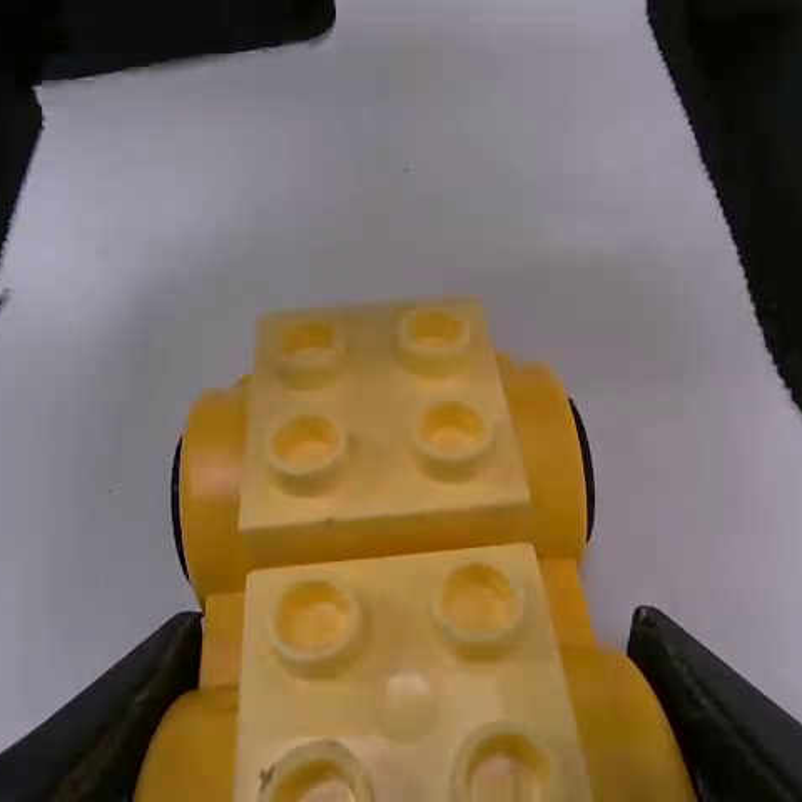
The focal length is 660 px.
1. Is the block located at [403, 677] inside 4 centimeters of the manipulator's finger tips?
Yep.
